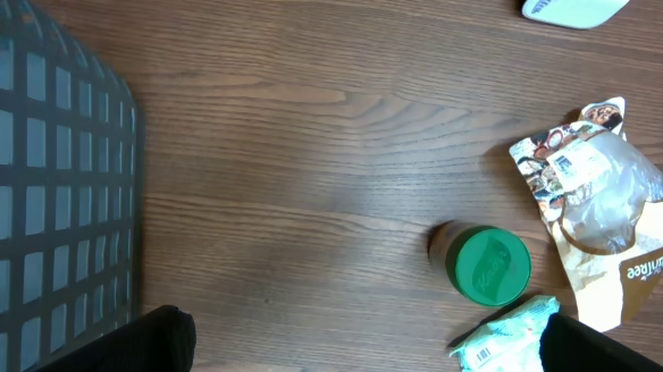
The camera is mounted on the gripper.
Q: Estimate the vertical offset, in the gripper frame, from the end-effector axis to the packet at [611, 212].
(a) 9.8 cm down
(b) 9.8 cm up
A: (a) 9.8 cm down
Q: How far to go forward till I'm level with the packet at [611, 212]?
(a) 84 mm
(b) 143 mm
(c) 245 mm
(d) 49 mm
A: (c) 245 mm
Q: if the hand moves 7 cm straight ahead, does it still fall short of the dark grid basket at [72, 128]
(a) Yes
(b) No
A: (a) Yes
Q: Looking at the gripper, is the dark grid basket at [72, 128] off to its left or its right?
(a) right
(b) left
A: (b) left
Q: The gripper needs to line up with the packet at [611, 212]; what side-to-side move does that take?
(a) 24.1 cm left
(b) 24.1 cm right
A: (b) 24.1 cm right
